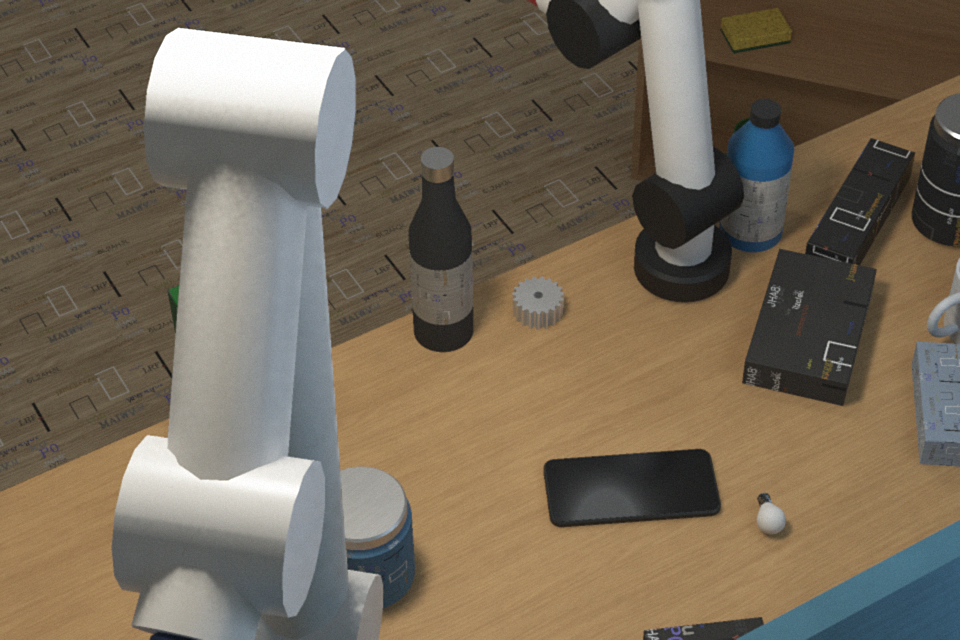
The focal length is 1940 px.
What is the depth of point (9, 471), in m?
2.983
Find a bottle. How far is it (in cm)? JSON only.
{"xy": [760, 179], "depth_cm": 193.1}
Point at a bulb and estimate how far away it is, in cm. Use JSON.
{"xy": [769, 515], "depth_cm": 174.3}
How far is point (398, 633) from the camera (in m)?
1.691
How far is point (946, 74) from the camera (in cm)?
312.5
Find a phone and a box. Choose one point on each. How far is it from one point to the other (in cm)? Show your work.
Phone: pixel (631, 487), depth ≈ 178.8 cm
Box: pixel (809, 327), depth ≈ 188.7 cm
Offset across the image ≈ 23.3 cm
Depth offset = 188.7 − 178.8 = 9.9 cm
Total distance = √(offset across the image² + depth offset²) = √(23.3² + 9.9²) = 25.3 cm
